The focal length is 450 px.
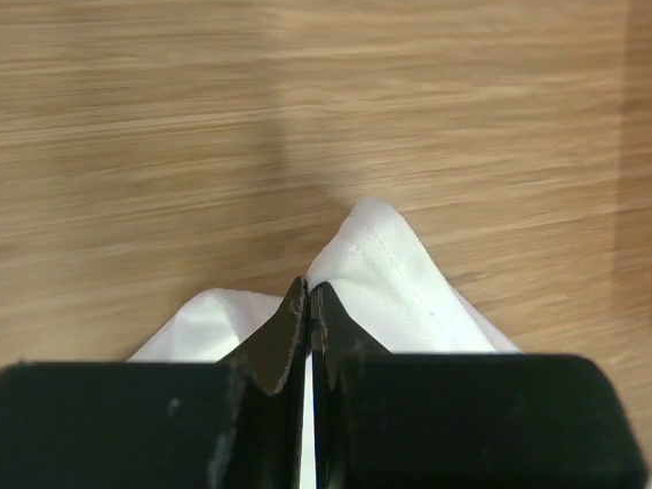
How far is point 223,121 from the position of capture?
0.570 ft

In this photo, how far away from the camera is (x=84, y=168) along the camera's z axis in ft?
0.54

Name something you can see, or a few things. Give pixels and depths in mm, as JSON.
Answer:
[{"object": "white hem", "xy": [390, 280], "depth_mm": 169}]

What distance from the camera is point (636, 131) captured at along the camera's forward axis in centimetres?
22.6

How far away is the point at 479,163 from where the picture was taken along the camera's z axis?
20.7 cm

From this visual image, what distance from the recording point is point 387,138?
0.19 m

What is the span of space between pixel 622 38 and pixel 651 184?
0.08 metres

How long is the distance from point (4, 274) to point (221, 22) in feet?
0.41

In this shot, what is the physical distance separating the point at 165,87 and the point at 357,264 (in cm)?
9.7

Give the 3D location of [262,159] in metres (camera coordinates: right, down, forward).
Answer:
(-0.026, -0.034, 0.181)

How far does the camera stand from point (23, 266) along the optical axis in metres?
0.17

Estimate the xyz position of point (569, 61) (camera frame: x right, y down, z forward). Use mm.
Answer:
(114, -86, 207)

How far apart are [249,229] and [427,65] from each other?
10.3 centimetres

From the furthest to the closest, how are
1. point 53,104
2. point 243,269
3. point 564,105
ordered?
point 564,105, point 243,269, point 53,104

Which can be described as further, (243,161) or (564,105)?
(564,105)

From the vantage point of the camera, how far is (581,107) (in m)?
0.21

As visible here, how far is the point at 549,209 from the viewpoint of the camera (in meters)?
0.22

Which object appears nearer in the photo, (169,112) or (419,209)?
(169,112)
